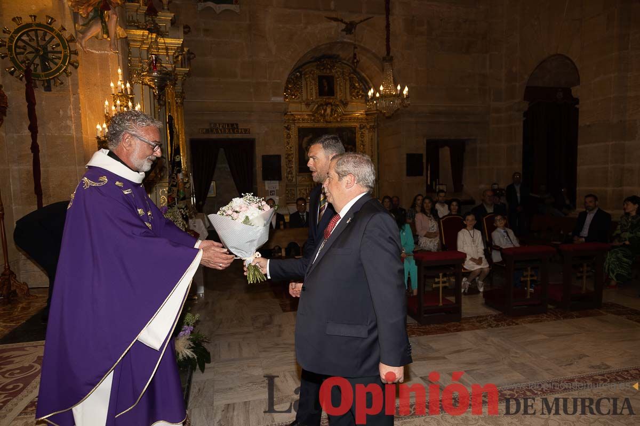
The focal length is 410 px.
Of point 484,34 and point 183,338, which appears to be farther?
point 484,34

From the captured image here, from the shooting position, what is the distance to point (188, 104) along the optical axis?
11688 mm

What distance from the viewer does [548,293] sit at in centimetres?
589

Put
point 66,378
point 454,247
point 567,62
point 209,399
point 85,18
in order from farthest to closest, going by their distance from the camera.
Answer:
point 567,62 > point 454,247 > point 85,18 > point 209,399 > point 66,378

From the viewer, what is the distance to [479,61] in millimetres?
13602

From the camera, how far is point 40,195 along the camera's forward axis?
6.33 meters

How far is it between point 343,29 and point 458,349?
1041 cm

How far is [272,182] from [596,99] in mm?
8710

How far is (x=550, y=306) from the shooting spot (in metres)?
5.94

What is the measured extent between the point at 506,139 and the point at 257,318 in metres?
11.0

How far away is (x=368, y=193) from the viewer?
2211 millimetres

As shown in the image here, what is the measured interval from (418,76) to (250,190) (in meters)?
6.49

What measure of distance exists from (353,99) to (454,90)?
3555mm

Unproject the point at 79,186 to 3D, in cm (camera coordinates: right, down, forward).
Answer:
(-140, -15, 237)

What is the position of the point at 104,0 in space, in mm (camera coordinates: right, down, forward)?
(-2778, -2736, 5238)

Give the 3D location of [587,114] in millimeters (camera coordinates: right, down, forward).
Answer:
(6605, -2430, 10047)

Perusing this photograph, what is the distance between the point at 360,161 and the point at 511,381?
292 centimetres

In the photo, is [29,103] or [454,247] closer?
[29,103]

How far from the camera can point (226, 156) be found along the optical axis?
12453 millimetres

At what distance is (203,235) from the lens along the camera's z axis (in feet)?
24.2

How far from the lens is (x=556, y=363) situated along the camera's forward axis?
162 inches

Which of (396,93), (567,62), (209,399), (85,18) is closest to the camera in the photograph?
(209,399)

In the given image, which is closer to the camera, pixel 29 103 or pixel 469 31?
pixel 29 103
